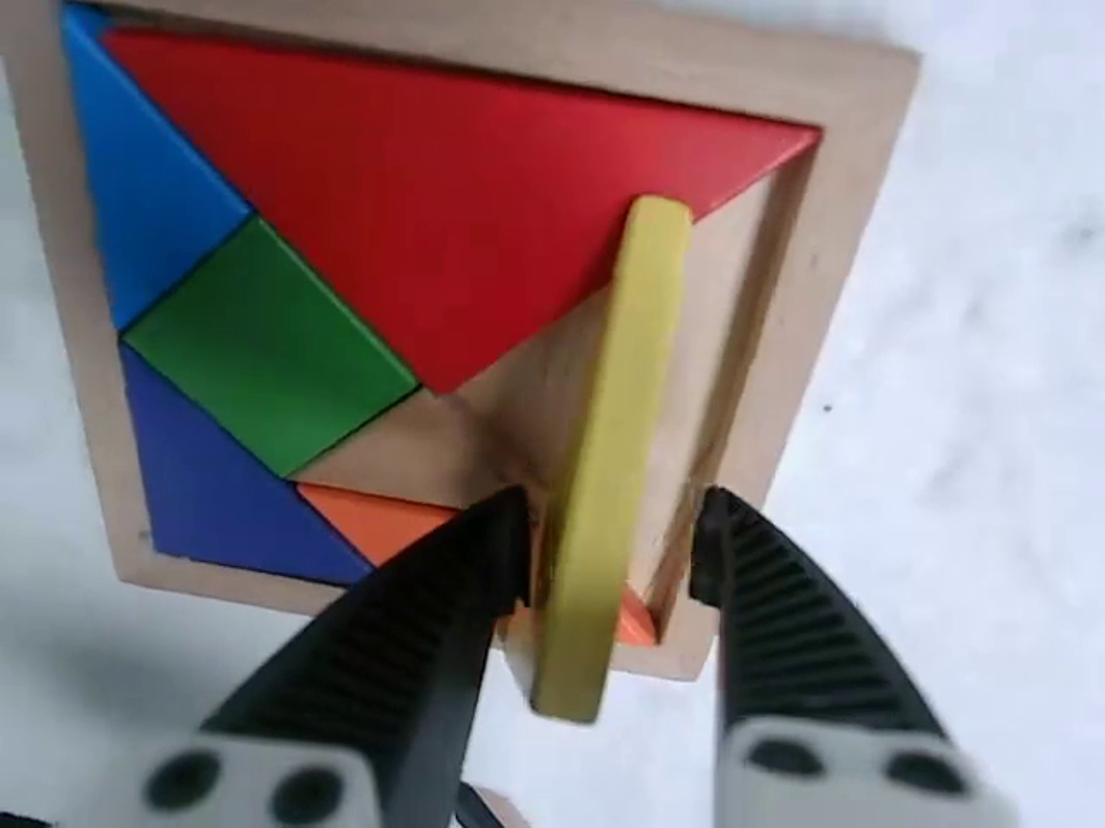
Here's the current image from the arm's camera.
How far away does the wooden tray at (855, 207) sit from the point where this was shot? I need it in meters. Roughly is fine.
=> 0.11m.
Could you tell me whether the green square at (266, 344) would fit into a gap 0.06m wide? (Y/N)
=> Y.
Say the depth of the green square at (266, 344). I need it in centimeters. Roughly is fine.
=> 12cm.
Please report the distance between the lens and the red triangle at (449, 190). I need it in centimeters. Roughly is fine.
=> 11cm.
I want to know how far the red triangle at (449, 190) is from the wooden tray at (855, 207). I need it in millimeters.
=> 56mm.
